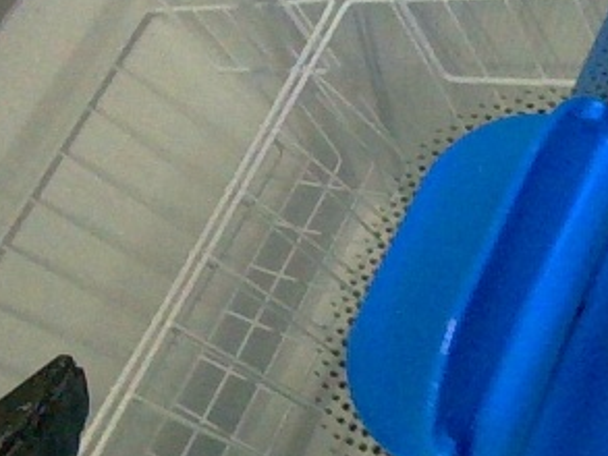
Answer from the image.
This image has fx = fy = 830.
the spot at pixel (x=98, y=38) camera range: 0.63 metres
the spot at pixel (x=413, y=59) camera range: 0.50 metres
the spot at pixel (x=503, y=388) camera range: 0.15 metres
the spot at pixel (x=577, y=351) camera range: 0.15 metres
the spot at pixel (x=171, y=137) camera range: 0.68 metres
the spot at pixel (x=428, y=15) camera range: 0.45 metres
depth of the spot at pixel (x=235, y=90): 0.70 metres
